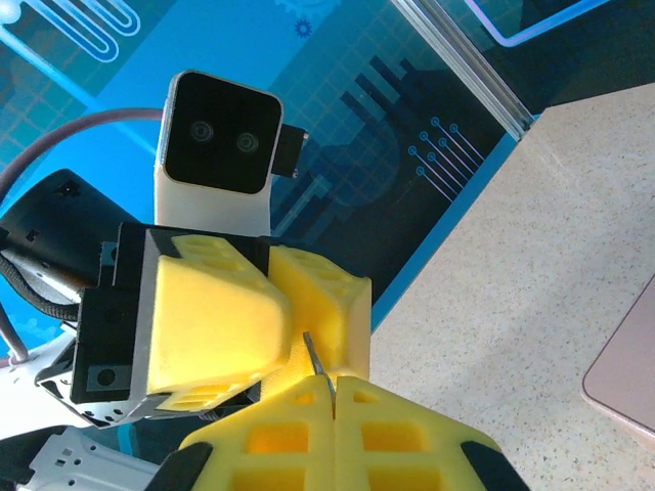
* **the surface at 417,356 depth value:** 23.1 inches.
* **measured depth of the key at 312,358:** 4.1 inches.
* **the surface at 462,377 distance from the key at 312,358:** 17.5 inches.
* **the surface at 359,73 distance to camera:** 28.8 inches.
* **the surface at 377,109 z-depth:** 29.6 inches.
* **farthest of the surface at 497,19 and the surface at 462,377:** The surface at 497,19.
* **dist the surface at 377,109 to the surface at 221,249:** 27.3 inches.
